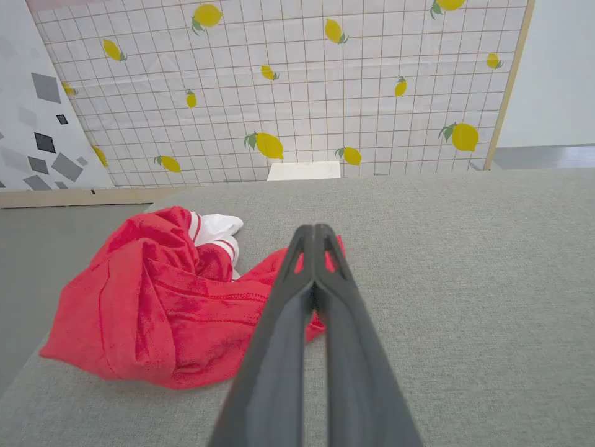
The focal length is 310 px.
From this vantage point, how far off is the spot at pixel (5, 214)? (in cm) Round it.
121 centimetres
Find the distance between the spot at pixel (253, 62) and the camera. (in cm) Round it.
81 centimetres
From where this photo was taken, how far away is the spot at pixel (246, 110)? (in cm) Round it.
89 centimetres
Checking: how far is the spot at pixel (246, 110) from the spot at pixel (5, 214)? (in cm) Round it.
113 centimetres
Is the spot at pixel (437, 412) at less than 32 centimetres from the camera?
yes
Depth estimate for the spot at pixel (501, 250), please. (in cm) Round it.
29 centimetres
